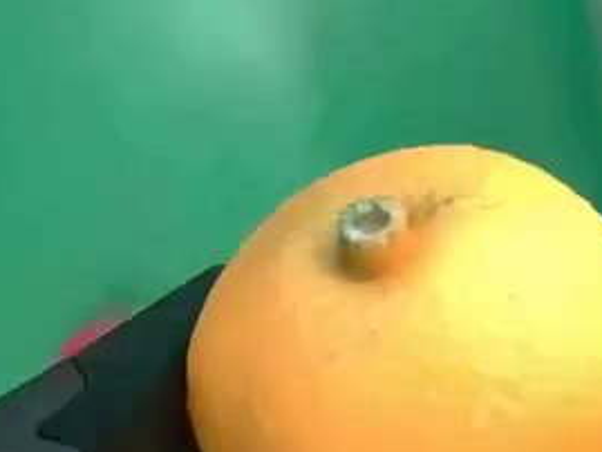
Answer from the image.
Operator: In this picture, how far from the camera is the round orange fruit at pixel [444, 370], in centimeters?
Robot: about 6.7 cm
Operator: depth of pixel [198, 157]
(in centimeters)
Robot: about 21.4 cm
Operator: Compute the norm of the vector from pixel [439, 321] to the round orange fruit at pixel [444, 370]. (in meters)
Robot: about 0.005 m
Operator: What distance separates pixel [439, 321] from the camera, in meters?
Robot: about 0.068 m
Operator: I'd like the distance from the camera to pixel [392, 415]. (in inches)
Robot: about 2.6 in
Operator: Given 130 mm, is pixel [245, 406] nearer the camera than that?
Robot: yes
